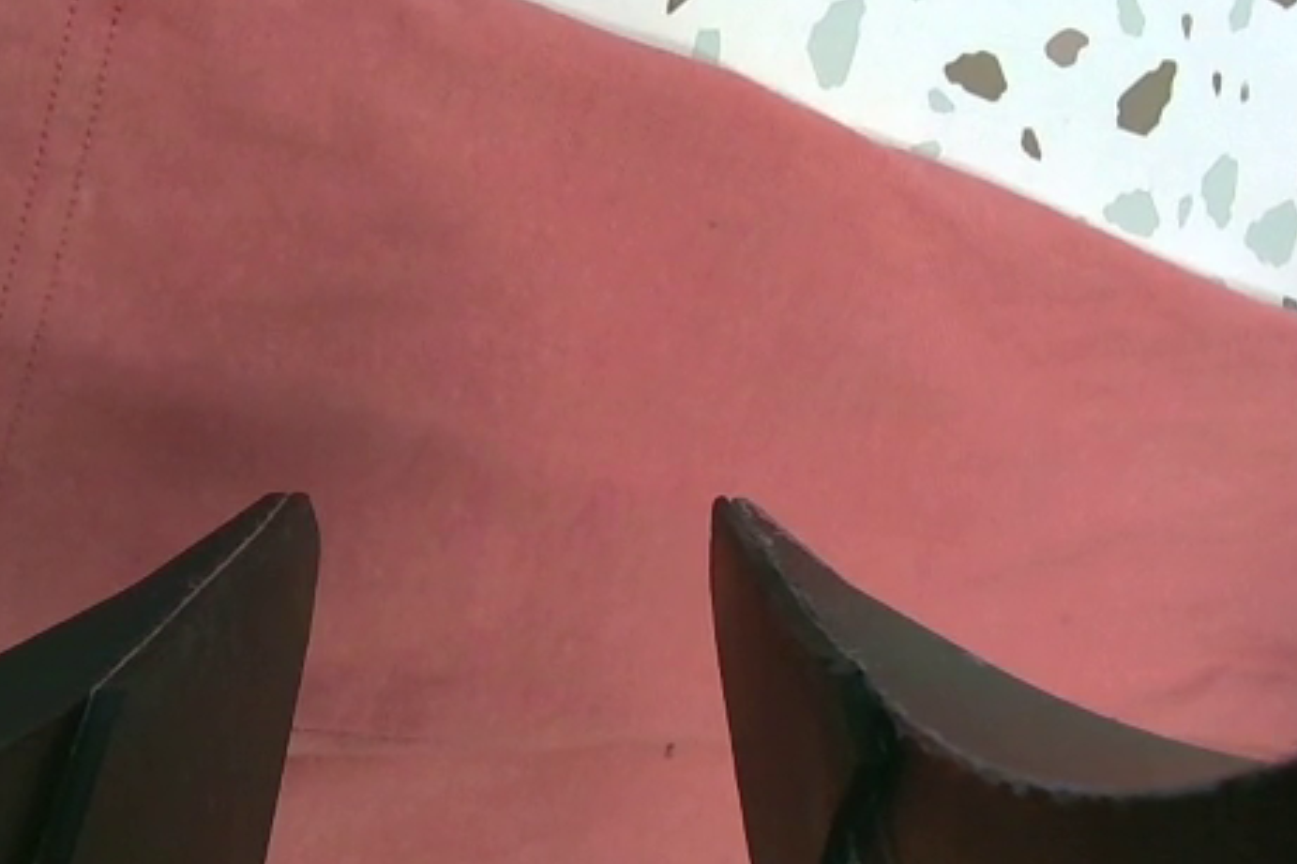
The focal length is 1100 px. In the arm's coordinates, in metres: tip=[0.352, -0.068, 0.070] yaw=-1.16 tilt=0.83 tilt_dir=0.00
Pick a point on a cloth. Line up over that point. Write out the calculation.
Cloth: at (291, 209)
Spot straight below the gripper: (388, 438)
Offset right in the image: about -0.018 m
Offset up in the image: about 0.042 m
Image right, in the arm's axes = (cos(yaw), sin(yaw)) = (cos(-1.16), sin(-1.16)) = (0.399, -0.917)
Image up, in the arm's axes = (-sin(yaw), cos(yaw)) = (0.917, 0.399)
Move = offset right * image right + offset up * image up = -0.018 * (0.399, -0.917) + 0.042 * (0.917, 0.399) = (0.031, 0.033) m
Goal = tip + move = (0.352, -0.068) + (0.031, 0.033) = (0.383, -0.035) m
Distance to move = sqrt(0.031^2 + 0.033^2) = 0.045 m
Lined up to begin with (within 0.02 m)? 0.045 >= 0.02, so no
